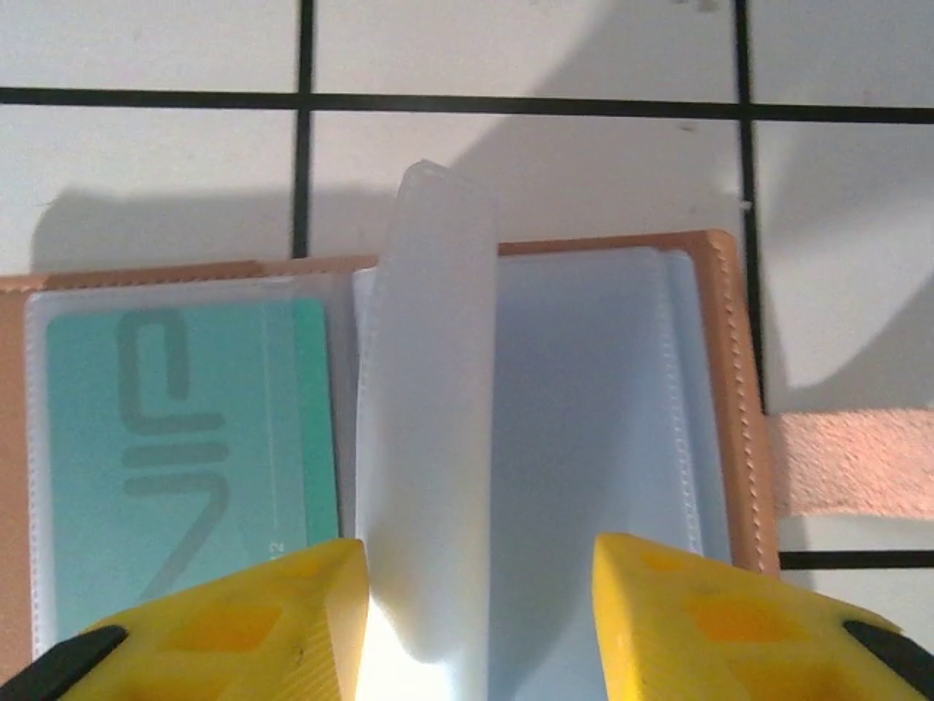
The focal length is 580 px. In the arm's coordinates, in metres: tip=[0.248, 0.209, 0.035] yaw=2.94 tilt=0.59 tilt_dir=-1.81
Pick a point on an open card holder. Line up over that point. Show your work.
Open card holder: at (606, 393)
Where the gripper would land: (475, 544)
Offset right in the image ≈ 0.027 m
Offset up in the image ≈ 0.029 m
Image right, in the arm's axes = (cos(yaw), sin(yaw)) = (cos(2.94), sin(2.94)) = (-0.980, 0.200)
Image up, in the arm's axes = (-sin(yaw), cos(yaw)) = (-0.200, -0.980)
Move = offset right × image right + offset up × image up = 0.027 × (-0.980, 0.200) + 0.029 × (-0.200, -0.980) = (-0.032, -0.023) m
Target = tip + move = (0.248, 0.209) + (-0.032, -0.023) = (0.216, 0.186) m
Length of the move = √((-0.032)² + (-0.023)²) = 0.039 m
Lined up before moving (within 0.02 m)? 0.039 ≥ 0.02, so no
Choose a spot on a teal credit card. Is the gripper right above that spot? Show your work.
Teal credit card: at (183, 438)
Where the gripper would land: (475, 544)
Offset right in the image ≈ -0.056 m
Offset up in the image ≈ 0.021 m
Image right, in the arm's axes = (cos(yaw), sin(yaw)) = (cos(2.94), sin(2.94)) = (-0.980, 0.200)
Image up, in the arm's axes = (-sin(yaw), cos(yaw)) = (-0.200, -0.980)
Move = offset right × image right + offset up × image up = -0.056 × (-0.980, 0.200) + 0.021 × (-0.200, -0.980) = (0.051, -0.032) m
Target = tip + move = (0.248, 0.209) + (0.051, -0.032) = (0.299, 0.177) m
Length of the move = √(0.051² + (-0.032)²) = 0.060 m
Lined up (within 0.02 m)? 0.060 ≥ 0.02, so no
